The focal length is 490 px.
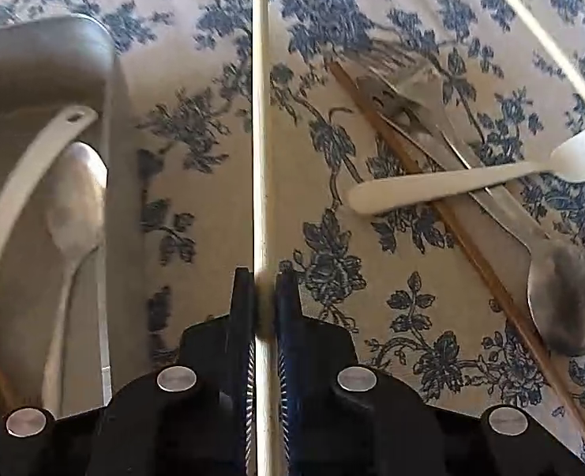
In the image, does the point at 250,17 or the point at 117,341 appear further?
the point at 250,17

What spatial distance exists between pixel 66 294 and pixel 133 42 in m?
0.138

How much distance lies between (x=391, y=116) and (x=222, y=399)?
16.8 centimetres

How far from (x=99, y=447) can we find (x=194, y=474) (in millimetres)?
16

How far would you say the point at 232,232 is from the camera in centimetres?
19.1

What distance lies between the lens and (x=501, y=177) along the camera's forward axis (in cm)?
20.2

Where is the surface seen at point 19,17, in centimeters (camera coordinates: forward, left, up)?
(24.0, 16.7, 12.9)

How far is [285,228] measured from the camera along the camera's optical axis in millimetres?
192

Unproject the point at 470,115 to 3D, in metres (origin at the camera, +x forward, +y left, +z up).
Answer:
(0.219, -0.087, 0.057)

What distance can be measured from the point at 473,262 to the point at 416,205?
3.4 cm

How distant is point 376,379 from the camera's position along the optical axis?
0.278 feet

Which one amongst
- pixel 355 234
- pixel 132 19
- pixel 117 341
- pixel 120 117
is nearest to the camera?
pixel 117 341

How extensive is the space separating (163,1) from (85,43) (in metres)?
0.091

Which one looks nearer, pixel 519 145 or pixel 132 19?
pixel 519 145

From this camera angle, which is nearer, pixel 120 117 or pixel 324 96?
pixel 120 117

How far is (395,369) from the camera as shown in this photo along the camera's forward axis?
6.75 inches

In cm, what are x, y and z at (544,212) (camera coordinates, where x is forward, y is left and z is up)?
(20.1, -11.5, 0.8)

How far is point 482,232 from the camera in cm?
19.3

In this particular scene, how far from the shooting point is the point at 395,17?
0.246 metres

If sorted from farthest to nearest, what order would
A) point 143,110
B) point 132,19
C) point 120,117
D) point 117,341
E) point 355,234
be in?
point 132,19 → point 143,110 → point 355,234 → point 120,117 → point 117,341

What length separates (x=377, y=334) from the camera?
0.177 meters

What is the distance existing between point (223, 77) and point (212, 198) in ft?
0.216

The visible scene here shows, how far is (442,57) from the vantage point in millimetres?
235
